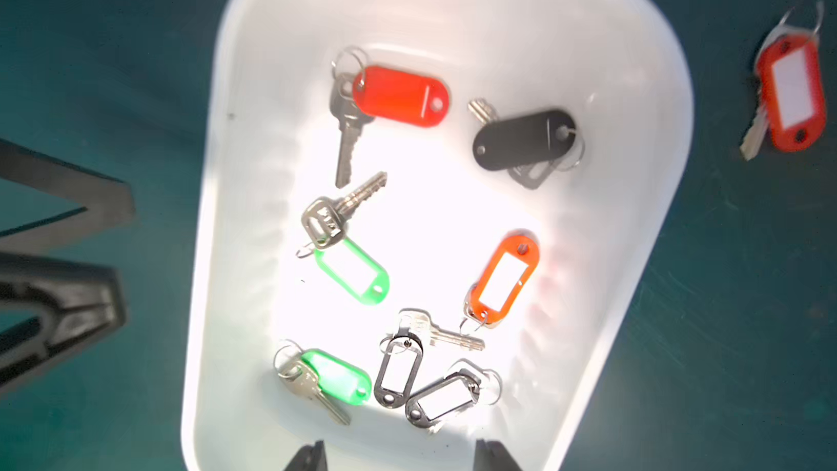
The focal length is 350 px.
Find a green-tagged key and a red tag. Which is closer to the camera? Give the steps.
Green-tagged key: at (344, 382), depth ≈ 21.2 cm
Red tag: at (399, 95), depth ≈ 17.1 cm
Comparison: 17.1 < 21.2
Closer to the camera: red tag
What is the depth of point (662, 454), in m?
0.209
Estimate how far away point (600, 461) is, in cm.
21.4
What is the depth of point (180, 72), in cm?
18.6
